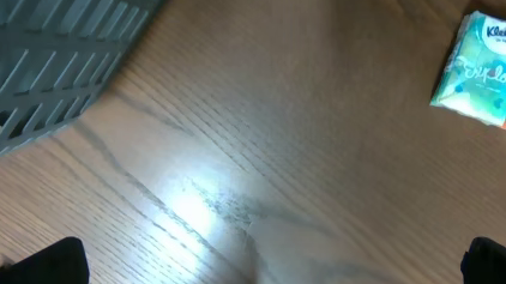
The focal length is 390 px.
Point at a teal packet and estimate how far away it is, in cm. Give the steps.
Position in the image: (497, 46)
Edges: (469, 116), (503, 21)
Apparent span = √((503 − 469)² + (116 − 21)²) = 101 px
Physical span ≈ 7.3 cm
Depth = focal length × physical span / apparent span = 390 × 7.3 / 101 = 28.2 cm
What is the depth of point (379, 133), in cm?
32.3
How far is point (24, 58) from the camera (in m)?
0.182
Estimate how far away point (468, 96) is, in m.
0.286
